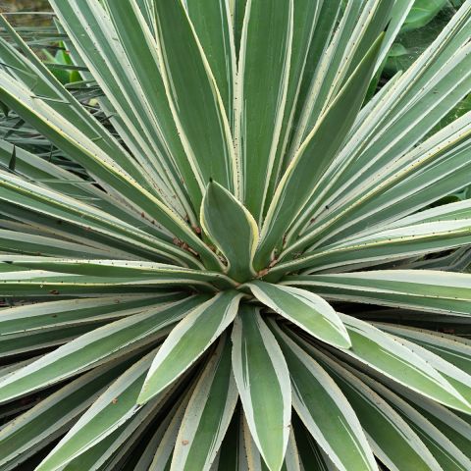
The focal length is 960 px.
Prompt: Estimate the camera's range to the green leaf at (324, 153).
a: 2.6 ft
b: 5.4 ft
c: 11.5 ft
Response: b

